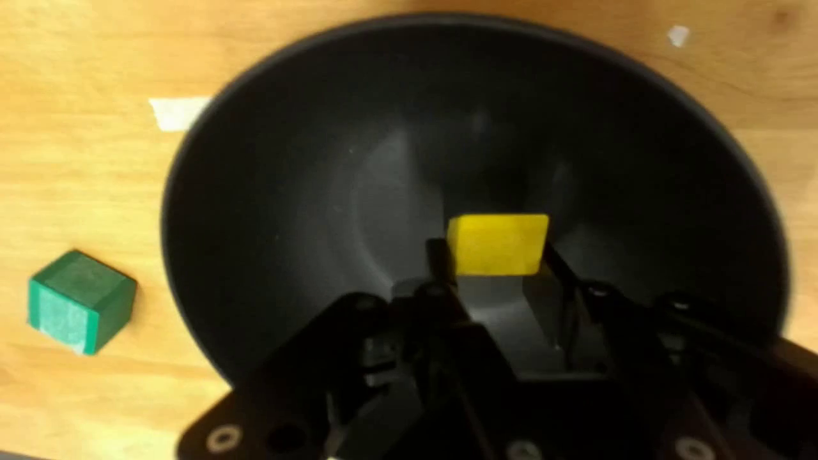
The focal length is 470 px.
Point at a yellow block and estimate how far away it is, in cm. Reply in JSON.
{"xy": [500, 245], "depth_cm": 14.3}
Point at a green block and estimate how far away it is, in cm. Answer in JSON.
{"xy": [81, 304], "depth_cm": 22.9}
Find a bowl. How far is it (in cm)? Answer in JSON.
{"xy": [268, 185], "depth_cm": 16.0}
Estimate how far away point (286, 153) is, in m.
0.154
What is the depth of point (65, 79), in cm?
19.3
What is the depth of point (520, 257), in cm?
14.6
